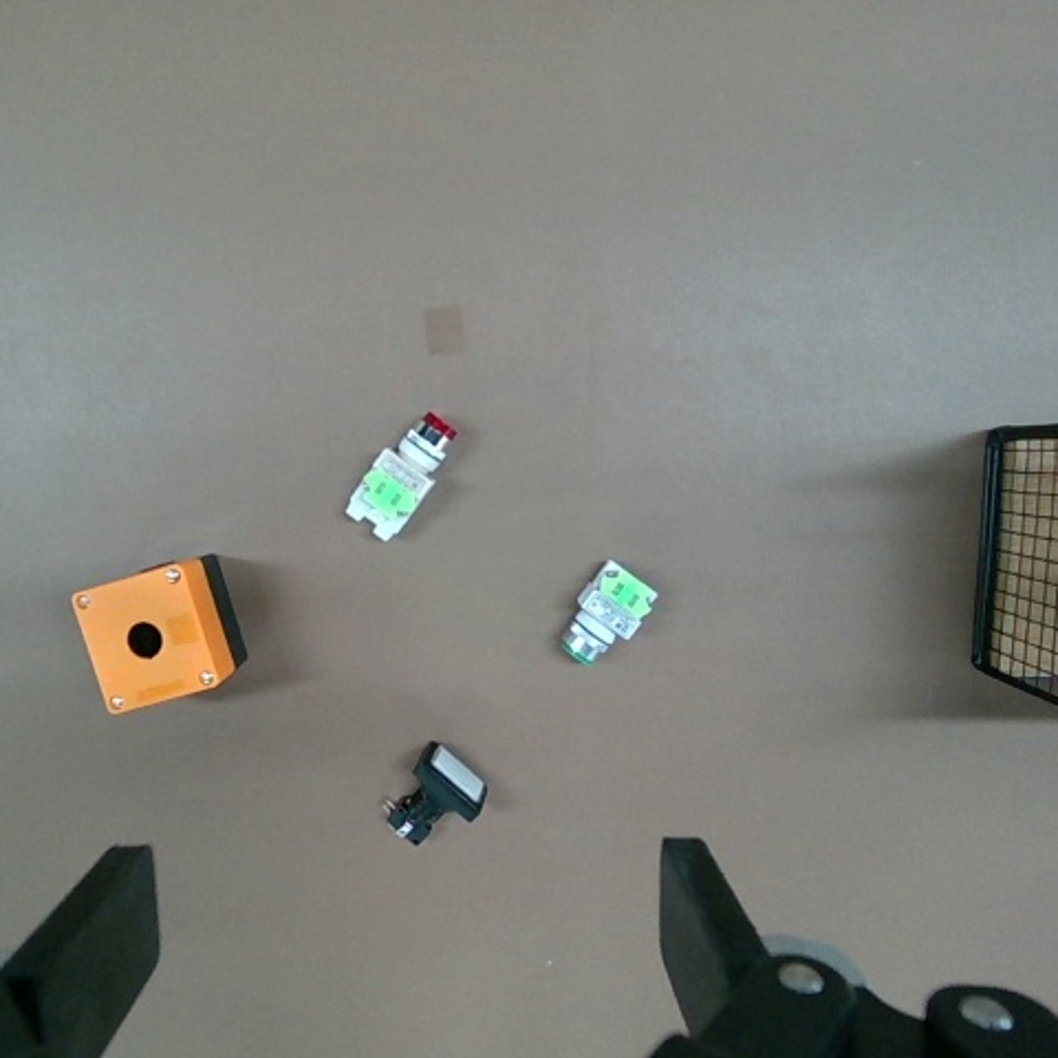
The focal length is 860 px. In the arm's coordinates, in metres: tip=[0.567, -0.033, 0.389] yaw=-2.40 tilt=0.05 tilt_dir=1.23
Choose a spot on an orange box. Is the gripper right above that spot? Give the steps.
Orange box: pixel (164, 640)
Spot straight below the gripper: (476, 567)
Error right in the image ≈ -0.179 m
Error up in the image ≈ -0.030 m
Image right, in the arm's axes = (cos(yaw), sin(yaw)) = (cos(-2.40), sin(-2.40)) = (-0.737, -0.675)
Image up, in the arm's axes = (-sin(yaw), cos(yaw)) = (0.675, -0.737)
Move = error right × image right + error up × image up = -0.179 × (-0.737, -0.675) + (-0.030) × (0.675, -0.737) = (0.112, 0.143) m
Target = tip + move = (0.567, -0.033) + (0.112, 0.143) = (0.679, 0.110) m
Length of the move = √(0.112² + 0.143²) = 0.182 m
Lined up (within 0.02 m)? 0.182 ≥ 0.02, so no
